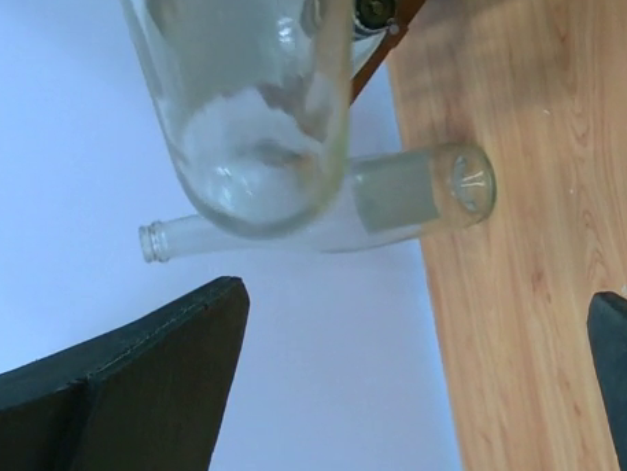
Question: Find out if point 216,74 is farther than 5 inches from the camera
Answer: yes

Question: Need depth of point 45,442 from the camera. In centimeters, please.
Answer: 8.0 centimeters

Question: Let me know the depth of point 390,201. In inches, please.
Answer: 20.1 inches

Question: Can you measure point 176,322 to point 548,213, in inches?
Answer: 15.7 inches

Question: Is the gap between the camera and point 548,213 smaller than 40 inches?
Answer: yes

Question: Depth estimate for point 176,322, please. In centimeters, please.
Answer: 12.0 centimeters

